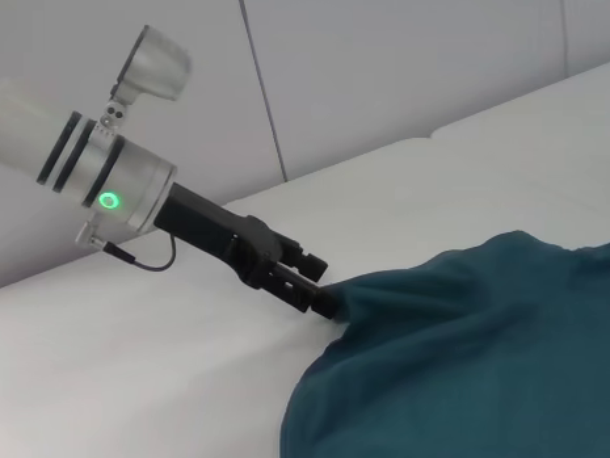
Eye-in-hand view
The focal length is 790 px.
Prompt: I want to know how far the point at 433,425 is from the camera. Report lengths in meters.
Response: 0.492 meters

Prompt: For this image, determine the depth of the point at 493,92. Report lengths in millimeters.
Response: 1026 millimeters

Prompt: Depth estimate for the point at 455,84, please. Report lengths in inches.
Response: 39.4 inches

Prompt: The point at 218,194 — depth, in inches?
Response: 37.1 inches

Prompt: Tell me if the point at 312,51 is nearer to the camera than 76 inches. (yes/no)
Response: yes

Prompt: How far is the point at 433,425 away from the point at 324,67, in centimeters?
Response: 53.5 centimeters

